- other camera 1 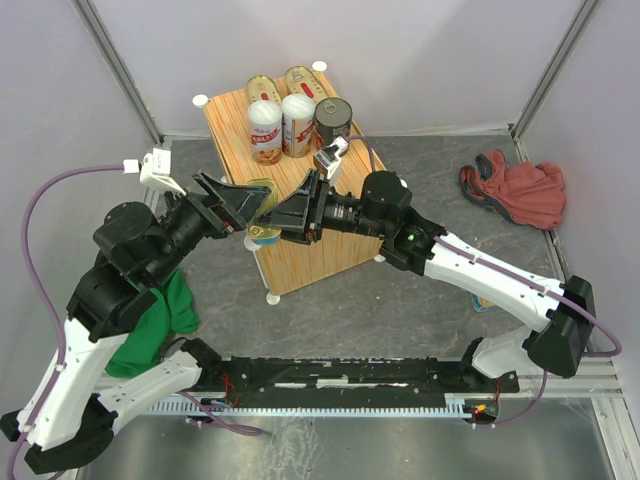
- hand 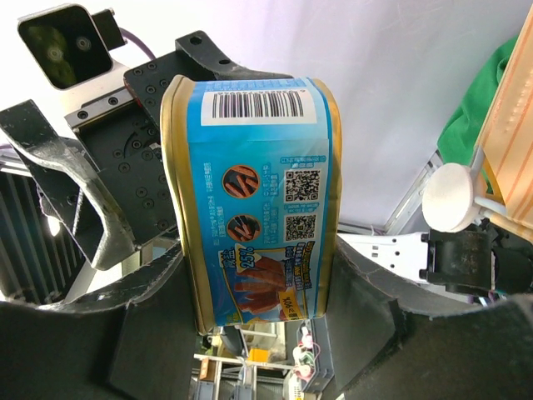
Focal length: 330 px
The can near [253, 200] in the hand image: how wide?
2.0 inches

